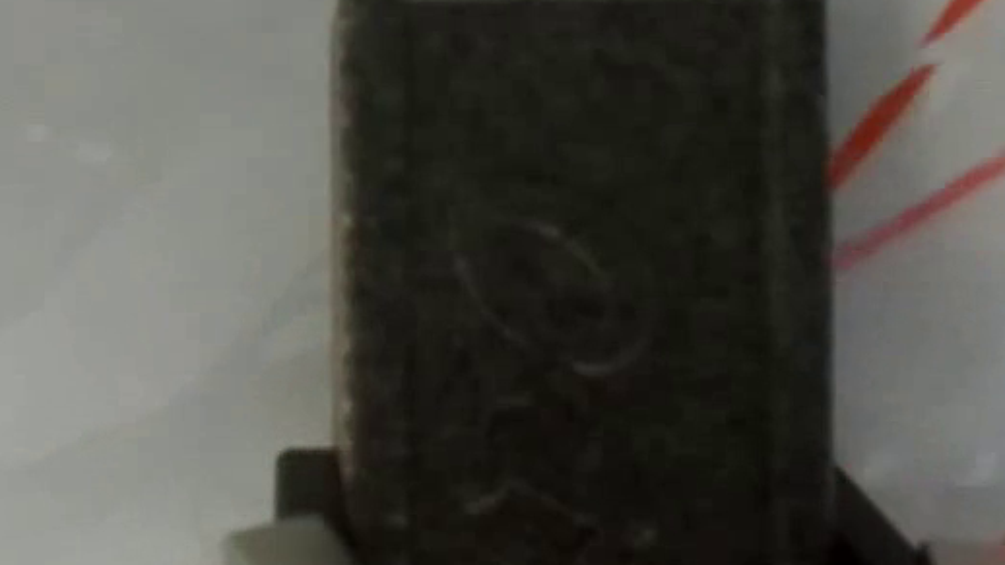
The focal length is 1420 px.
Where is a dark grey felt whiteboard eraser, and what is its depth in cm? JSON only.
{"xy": [581, 72], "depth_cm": 13.9}
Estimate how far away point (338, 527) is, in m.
0.144
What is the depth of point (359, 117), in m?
0.139
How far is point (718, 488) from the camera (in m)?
0.138
